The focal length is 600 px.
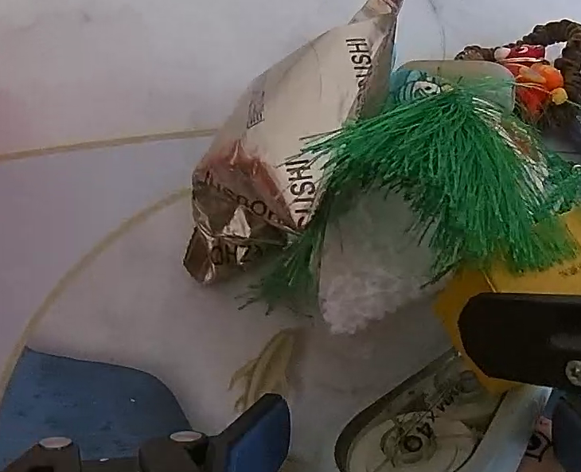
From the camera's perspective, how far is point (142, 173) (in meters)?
0.224

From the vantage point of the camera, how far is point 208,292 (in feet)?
0.644

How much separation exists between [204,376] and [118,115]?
0.120 m

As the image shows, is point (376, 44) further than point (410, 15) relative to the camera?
No

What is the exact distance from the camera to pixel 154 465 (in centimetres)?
9.4

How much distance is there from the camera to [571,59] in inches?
9.81

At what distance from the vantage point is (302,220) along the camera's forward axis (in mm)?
145

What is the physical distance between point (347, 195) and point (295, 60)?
55 mm

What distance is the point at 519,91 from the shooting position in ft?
0.767

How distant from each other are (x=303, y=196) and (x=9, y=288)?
0.115 m

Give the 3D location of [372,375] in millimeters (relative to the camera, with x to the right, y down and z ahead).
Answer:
(25, 43, 182)

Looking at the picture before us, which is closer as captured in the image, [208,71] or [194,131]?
[194,131]

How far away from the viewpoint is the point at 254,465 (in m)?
0.118

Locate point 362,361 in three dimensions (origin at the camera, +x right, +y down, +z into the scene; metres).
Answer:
(0.022, 0.039, 0.184)

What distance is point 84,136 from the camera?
0.764ft

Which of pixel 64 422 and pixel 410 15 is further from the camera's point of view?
pixel 410 15

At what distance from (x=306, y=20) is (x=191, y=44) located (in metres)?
0.060

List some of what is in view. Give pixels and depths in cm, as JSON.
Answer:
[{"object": "translucent tape dispenser", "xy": [428, 470], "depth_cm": 13.2}]
